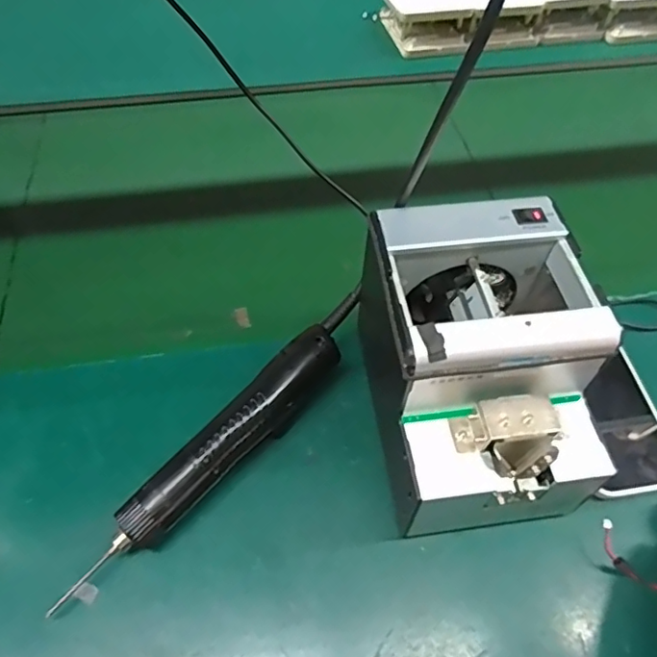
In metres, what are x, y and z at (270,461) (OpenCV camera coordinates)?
(-0.044, 0.101, 0.425)

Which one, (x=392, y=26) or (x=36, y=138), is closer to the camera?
(x=36, y=138)

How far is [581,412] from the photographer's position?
0.363 metres

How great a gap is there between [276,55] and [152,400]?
798mm

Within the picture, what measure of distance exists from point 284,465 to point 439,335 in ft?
0.578

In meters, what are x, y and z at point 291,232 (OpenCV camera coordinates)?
(-0.039, -0.101, 0.594)

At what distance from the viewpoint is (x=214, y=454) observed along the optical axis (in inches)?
15.53

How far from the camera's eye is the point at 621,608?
368 mm

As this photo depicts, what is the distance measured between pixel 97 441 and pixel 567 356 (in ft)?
1.123

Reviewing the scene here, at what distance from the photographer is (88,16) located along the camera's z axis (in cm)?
93.4

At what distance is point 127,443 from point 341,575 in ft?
0.629

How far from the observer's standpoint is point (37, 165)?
631mm

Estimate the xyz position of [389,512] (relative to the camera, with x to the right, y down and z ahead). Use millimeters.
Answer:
(44, 132, 402)

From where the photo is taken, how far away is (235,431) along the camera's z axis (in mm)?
402

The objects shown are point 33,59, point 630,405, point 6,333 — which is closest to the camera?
point 630,405

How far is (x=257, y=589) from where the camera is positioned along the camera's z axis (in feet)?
1.244

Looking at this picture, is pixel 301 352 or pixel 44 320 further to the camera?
pixel 44 320

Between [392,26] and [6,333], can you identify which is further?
[392,26]

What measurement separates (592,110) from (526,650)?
754 millimetres

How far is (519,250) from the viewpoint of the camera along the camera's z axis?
1.236ft

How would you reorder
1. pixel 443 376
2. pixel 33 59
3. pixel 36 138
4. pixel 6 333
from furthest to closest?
pixel 33 59 → pixel 36 138 → pixel 6 333 → pixel 443 376

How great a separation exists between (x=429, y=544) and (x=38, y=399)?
1.045 ft

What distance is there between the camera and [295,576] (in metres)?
0.384
